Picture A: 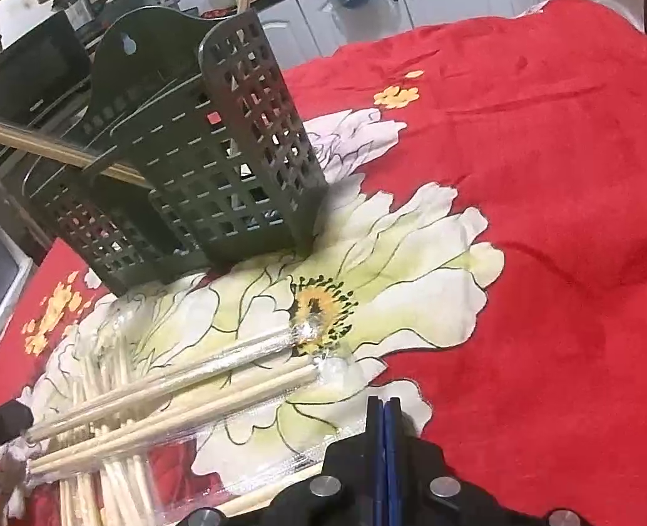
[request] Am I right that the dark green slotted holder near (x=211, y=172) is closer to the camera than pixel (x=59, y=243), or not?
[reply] yes
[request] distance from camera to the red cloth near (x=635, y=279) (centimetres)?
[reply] 10.5
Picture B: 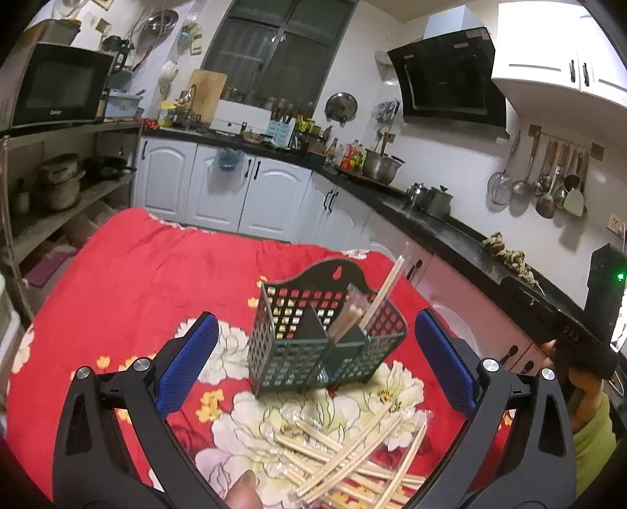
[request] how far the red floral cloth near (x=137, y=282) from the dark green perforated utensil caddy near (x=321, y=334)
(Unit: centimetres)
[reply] 30.8
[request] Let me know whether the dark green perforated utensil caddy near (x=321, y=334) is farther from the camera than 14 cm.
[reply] yes
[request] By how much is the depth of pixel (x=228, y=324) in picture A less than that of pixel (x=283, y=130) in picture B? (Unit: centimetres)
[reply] 176.0
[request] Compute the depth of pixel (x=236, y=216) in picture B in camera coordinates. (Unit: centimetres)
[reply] 168.1
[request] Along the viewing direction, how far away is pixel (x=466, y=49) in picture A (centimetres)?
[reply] 30.8
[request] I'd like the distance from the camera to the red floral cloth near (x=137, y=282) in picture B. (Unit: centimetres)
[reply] 31.9
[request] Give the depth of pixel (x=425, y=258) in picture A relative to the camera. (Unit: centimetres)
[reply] 15.5
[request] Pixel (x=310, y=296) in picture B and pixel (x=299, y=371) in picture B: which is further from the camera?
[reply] pixel (x=310, y=296) in picture B
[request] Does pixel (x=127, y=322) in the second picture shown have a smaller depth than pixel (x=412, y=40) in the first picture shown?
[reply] yes
